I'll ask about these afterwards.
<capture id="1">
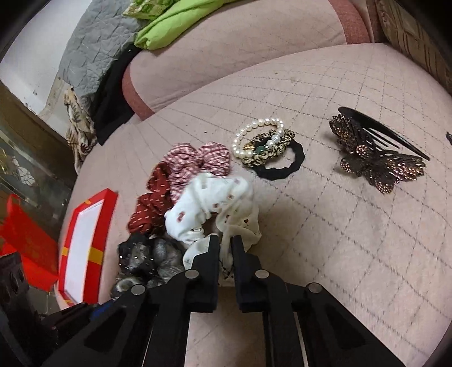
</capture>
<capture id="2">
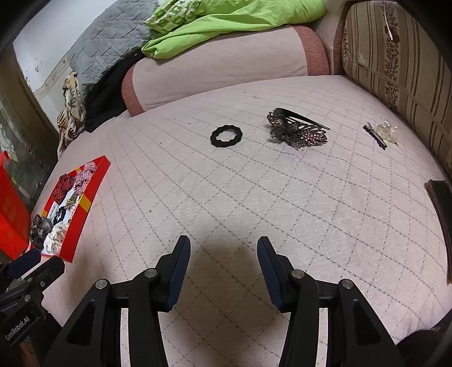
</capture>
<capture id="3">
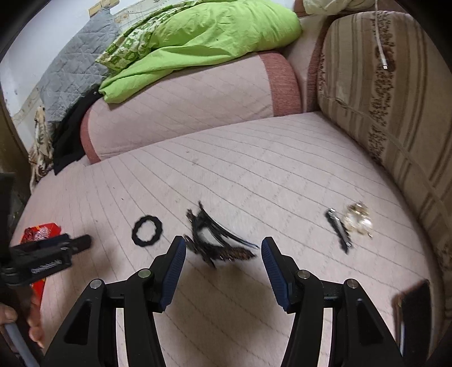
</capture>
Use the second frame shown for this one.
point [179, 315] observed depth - 137 millimetres
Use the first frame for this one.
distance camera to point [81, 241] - 313 millimetres
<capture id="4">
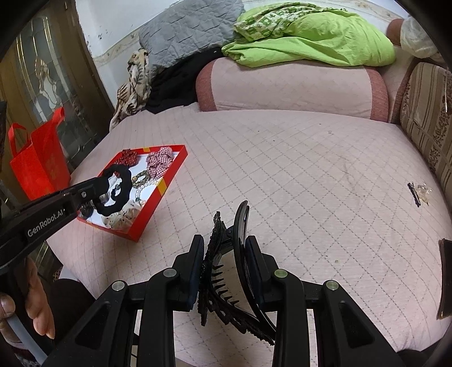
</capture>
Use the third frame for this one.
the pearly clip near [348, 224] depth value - 180 millimetres
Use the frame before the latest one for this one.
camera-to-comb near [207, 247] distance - 181 millimetres
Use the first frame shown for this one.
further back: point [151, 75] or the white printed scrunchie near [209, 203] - point [151, 75]
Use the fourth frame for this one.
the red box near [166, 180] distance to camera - 355 millimetres
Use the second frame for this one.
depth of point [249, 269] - 153 millimetres
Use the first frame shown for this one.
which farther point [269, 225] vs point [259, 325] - point [269, 225]
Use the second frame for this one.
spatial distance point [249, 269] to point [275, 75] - 572 millimetres
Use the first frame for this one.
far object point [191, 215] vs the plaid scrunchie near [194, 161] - the plaid scrunchie near [194, 161]
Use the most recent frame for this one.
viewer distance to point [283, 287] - 67 millimetres
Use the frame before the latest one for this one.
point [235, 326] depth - 138 millimetres
